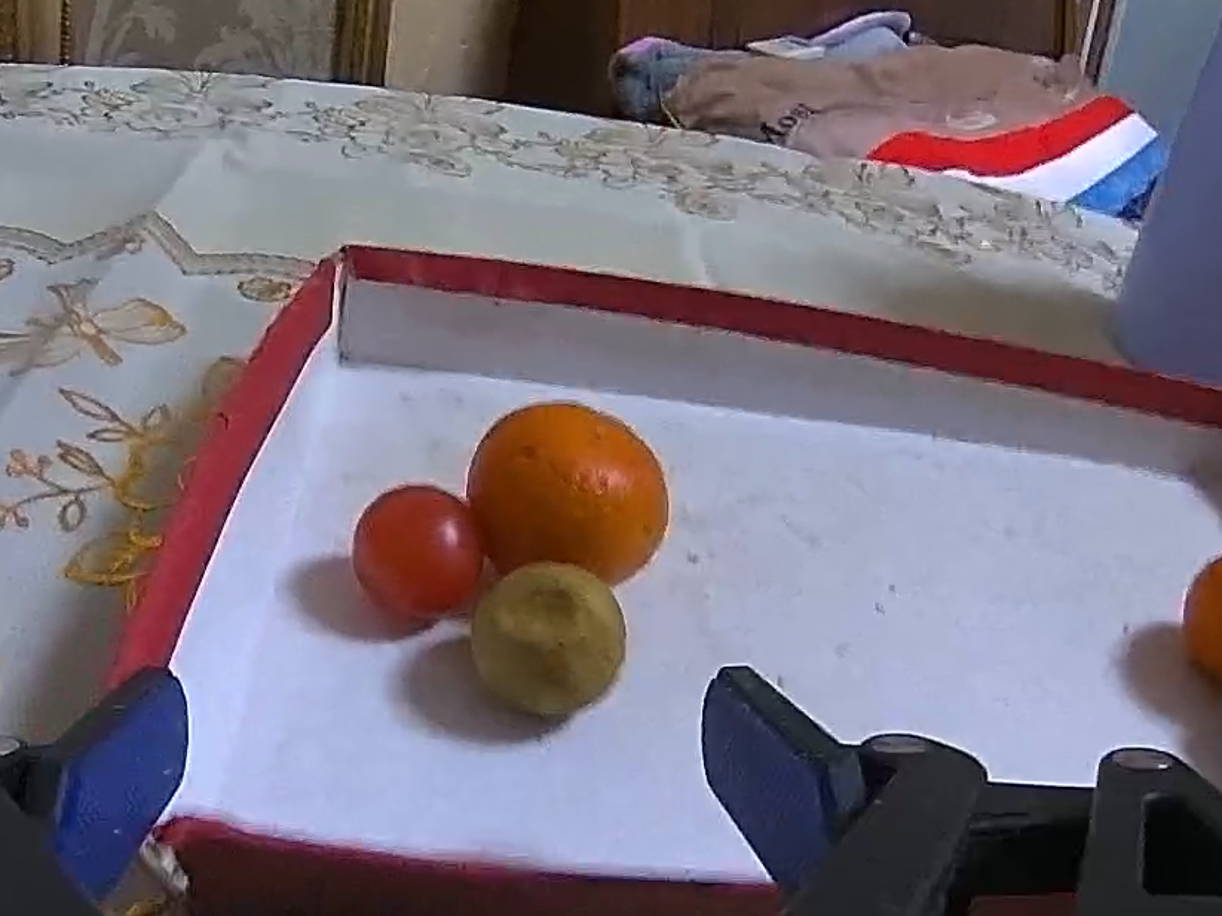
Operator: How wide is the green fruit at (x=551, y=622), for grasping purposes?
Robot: 0.03 m.
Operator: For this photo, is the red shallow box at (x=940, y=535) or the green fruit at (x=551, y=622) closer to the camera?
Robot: The green fruit.
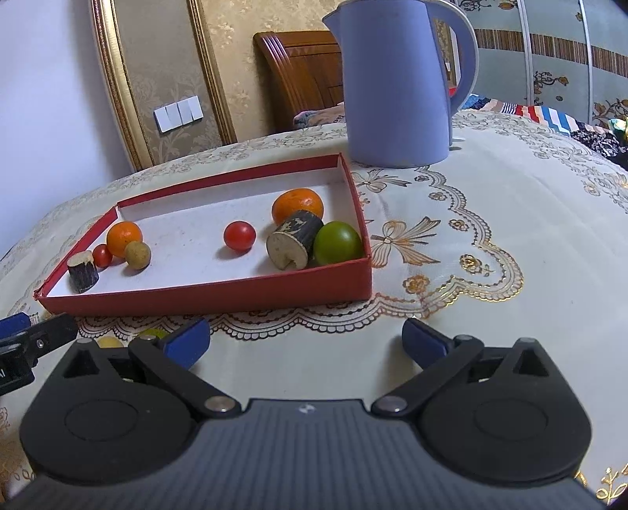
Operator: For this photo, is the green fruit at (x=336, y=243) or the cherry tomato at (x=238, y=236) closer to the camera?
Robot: The green fruit.
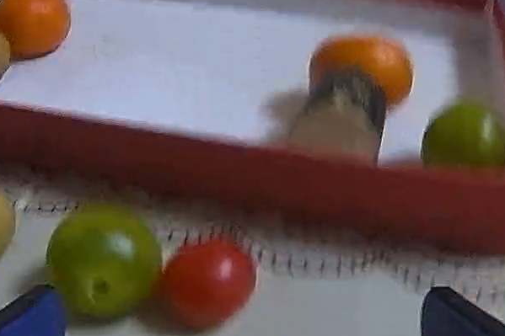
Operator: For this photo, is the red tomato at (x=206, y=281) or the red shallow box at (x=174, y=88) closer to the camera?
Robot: The red tomato.
